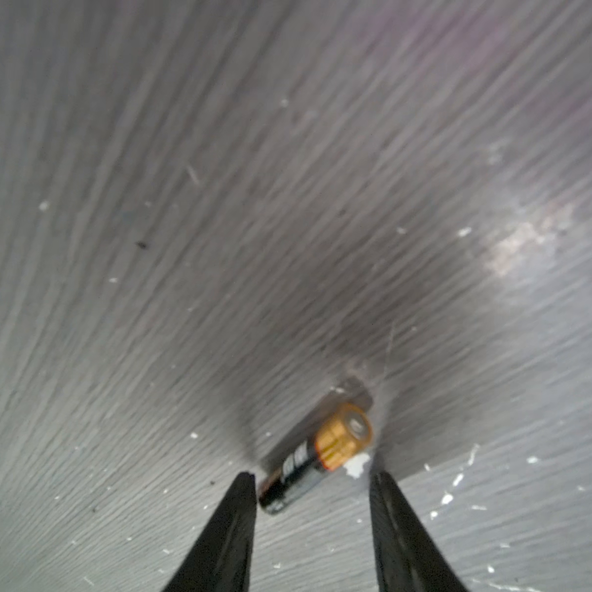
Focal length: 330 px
> Estimate the vertical offset, in the tool frame, from the end-effector axis to the battery at (324, 450).
up by 1.7 cm
> How far is the battery at (324, 450) from where the picture was taken?
Options: 17.1 cm | 8.5 cm | 34.4 cm
8.5 cm
> Where is the battery at (324, 450) left-right relative to the gripper fingers, and how far?
right by 0.3 cm
